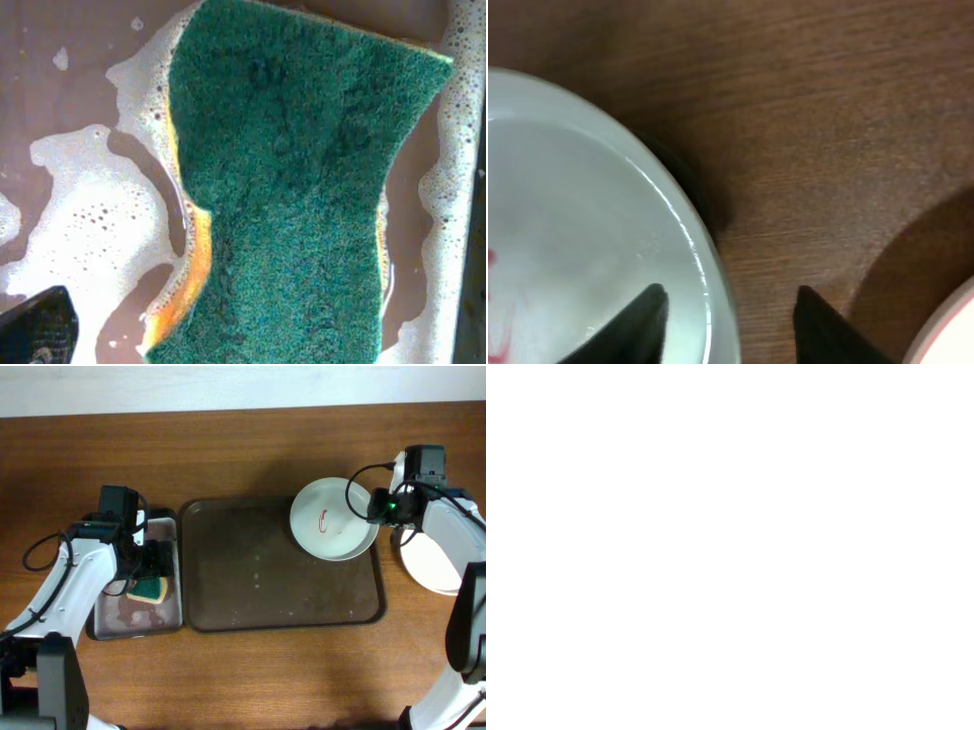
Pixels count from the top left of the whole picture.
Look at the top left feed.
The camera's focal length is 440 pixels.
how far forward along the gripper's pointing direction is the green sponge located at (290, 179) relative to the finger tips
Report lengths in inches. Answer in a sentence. Looking down the gripper's axis, the fingertips are behind the green sponge located at (290, 179) by 1.1 inches.
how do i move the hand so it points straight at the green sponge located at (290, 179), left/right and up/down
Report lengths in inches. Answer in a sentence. The gripper is lined up with the green sponge located at (290, 179) once it moves 0.0 inches right and 0.6 inches up.
